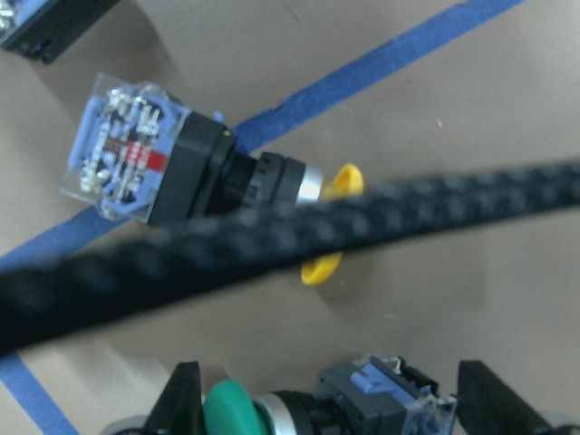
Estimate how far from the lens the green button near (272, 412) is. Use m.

about 0.119 m

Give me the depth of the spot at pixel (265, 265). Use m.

about 0.128 m

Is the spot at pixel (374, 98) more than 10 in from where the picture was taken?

no

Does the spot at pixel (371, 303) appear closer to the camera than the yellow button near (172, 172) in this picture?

no

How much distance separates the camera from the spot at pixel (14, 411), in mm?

about 143 mm

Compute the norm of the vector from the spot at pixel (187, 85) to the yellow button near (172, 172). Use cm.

about 4.0 cm

